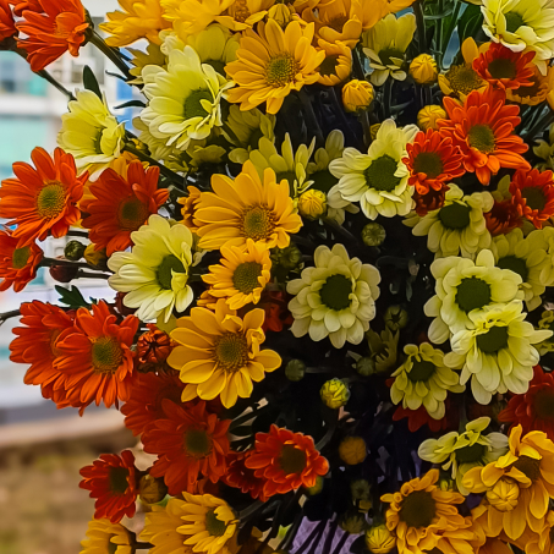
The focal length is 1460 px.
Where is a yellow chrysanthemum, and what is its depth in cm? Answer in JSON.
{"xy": [220, 352], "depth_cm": 59.0}
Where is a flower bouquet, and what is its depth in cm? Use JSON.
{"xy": [410, 250], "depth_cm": 63.5}
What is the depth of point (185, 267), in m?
0.597
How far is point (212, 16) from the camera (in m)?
0.618
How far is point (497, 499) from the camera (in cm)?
57.8
